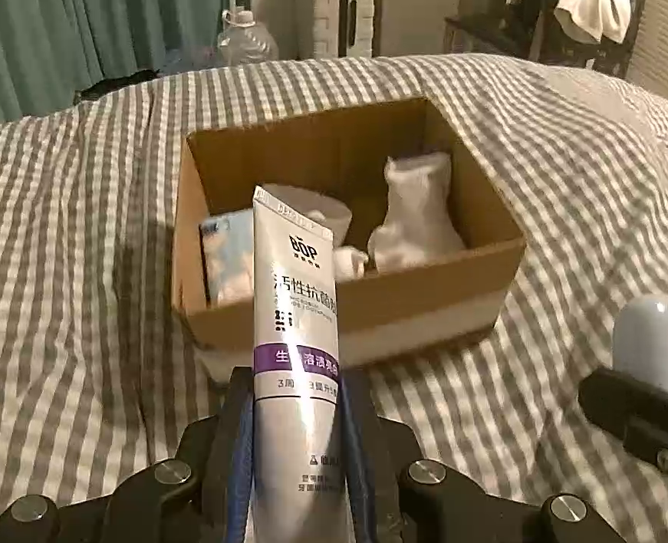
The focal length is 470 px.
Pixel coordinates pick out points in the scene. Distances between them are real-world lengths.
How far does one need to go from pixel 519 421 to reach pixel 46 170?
521mm

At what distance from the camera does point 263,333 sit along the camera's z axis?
110 millimetres

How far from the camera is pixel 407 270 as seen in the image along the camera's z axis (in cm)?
26.6

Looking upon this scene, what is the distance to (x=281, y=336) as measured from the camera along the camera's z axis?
4.31 inches

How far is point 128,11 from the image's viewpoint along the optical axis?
190.8 cm

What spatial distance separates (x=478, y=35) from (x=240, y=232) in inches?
65.80

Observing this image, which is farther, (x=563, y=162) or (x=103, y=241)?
(x=563, y=162)

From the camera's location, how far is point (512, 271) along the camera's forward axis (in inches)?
11.66

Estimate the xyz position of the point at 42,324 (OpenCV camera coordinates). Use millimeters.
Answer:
(-219, 41, 307)

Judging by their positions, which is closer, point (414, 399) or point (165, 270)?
point (414, 399)

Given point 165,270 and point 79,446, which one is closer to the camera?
point 79,446

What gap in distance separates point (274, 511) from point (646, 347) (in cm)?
11.3

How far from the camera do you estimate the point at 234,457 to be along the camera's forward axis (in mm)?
82

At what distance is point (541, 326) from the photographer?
0.36 metres

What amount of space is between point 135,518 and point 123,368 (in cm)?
28.9

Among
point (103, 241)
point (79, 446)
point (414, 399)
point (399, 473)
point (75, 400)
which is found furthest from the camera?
point (103, 241)

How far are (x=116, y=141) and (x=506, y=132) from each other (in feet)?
1.50

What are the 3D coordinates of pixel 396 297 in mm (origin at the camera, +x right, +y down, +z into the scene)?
(37, 16, 279)

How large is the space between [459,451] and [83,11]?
2.38 metres

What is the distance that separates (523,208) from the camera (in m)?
0.43

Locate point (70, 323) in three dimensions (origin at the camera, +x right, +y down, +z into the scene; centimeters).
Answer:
(-20.7, 4.2, 33.1)

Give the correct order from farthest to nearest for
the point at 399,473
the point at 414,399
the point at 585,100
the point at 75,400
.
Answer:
the point at 585,100
the point at 414,399
the point at 75,400
the point at 399,473

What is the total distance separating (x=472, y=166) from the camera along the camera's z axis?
13.34 inches
